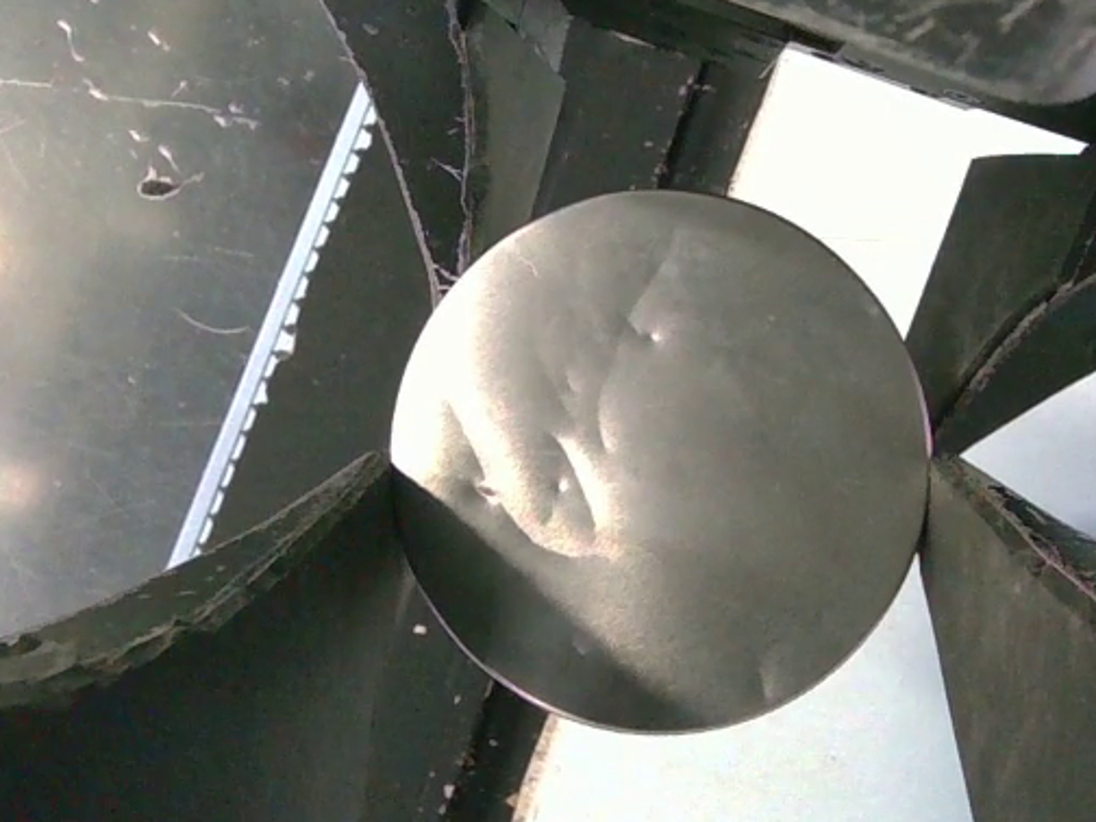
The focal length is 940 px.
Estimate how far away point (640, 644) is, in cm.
13.6
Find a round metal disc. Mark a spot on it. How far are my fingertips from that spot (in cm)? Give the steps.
Where the fingertips would meet: pixel (662, 475), depth ~ 14.9 cm
Round metal disc: pixel (662, 427), depth ~ 13.8 cm
Ahead = object depth - fingertip depth = 13.8 - 14.9 = -1.1 cm
Right of the fingertips ~ 0.0 cm
Down from the fingertips ~ -0.8 cm
Total distance = sqrt(ahead**2 + right**2 + down**2) = sqrt((-1.1)**2 + 0.0**2 + (-0.8)**2) = 1.4 cm
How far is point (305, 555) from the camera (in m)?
0.104
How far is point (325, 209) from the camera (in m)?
0.373
